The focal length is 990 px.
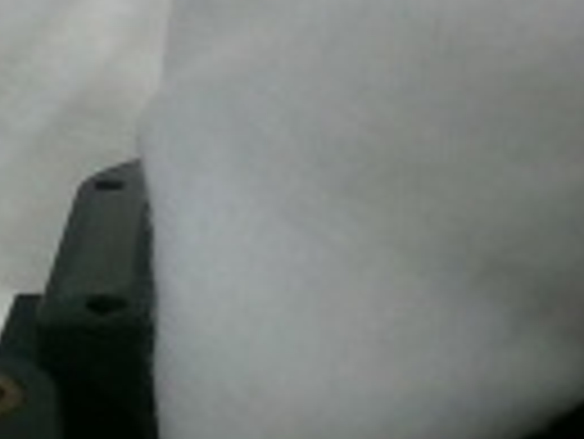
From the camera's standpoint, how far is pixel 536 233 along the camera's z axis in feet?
0.192

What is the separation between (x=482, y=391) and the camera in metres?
0.064

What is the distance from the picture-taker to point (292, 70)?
2.55 inches

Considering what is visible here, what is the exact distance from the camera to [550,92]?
54 mm

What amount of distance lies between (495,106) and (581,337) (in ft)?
0.057

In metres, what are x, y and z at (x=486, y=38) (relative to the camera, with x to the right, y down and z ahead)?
(0.010, -0.010, 0.055)

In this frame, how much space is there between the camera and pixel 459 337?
0.063 meters

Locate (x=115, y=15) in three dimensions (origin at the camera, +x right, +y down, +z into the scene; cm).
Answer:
(-1.9, -2.1, 10.2)

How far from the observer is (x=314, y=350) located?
2.51 inches

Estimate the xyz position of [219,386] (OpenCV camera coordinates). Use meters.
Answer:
(-0.005, 0.011, 0.068)

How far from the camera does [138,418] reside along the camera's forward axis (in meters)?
0.075

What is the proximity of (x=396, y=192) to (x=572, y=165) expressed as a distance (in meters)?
0.011

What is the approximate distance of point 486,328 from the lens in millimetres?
62

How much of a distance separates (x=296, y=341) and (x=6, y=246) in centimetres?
5.6

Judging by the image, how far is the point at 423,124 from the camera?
0.059 meters
